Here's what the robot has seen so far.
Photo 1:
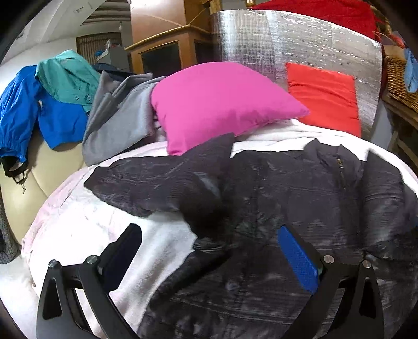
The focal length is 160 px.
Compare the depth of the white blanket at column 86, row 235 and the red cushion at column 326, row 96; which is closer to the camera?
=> the white blanket
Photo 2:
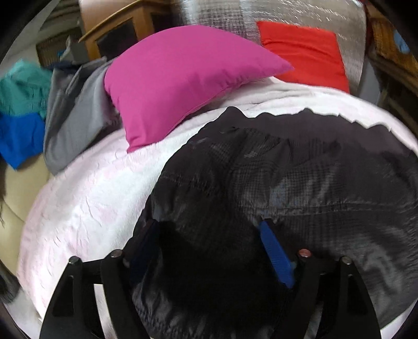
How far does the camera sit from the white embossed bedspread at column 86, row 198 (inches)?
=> 8.8 in
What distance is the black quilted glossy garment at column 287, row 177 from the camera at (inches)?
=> 4.7 in
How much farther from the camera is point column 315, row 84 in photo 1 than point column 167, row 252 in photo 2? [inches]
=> 16.9 in
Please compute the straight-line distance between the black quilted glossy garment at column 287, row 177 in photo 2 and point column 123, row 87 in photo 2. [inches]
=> 13.4 in
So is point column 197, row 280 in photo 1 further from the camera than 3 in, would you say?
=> yes
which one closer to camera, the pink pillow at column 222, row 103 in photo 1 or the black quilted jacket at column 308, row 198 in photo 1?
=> the black quilted jacket
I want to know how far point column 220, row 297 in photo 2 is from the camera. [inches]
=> 3.0 in
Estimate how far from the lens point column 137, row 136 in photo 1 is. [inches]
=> 16.3 in
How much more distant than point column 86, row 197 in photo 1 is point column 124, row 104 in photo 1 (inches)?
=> 6.8 in
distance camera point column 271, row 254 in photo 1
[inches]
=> 6.5 in
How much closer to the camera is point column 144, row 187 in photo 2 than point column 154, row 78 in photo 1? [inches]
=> 11.9 in
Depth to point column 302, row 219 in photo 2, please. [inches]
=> 3.8 in
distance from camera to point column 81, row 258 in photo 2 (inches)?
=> 6.0 in
